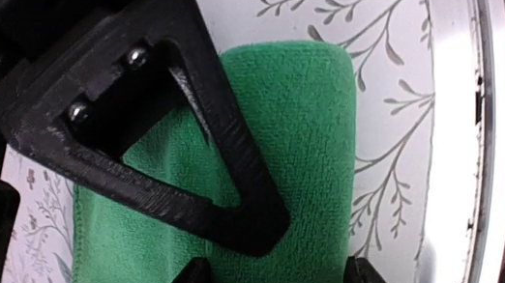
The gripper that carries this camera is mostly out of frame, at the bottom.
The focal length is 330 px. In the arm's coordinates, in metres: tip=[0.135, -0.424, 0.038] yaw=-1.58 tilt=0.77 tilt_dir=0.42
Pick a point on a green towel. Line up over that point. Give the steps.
Green towel: at (293, 87)
Spot straight below the gripper: (279, 273)
Gap right in the image ≈ 0.011 m
Gap up in the image ≈ 0.054 m
Image right, in the arm's axes = (cos(yaw), sin(yaw)) = (cos(-1.58), sin(-1.58)) = (-0.009, -1.000)
Image up, in the arm's axes = (-sin(yaw), cos(yaw)) = (1.000, -0.009)
Move = gap right × image right + gap up × image up = 0.011 × (-0.009, -1.000) + 0.054 × (1.000, -0.009) = (0.054, -0.011) m
Target = tip + move = (0.135, -0.424) + (0.054, -0.011) = (0.189, -0.435) m
Distance to move = √(0.054² + (-0.011)²) = 0.055 m
Already lined up (within 0.02 m)? 0.055 ≥ 0.02, so no
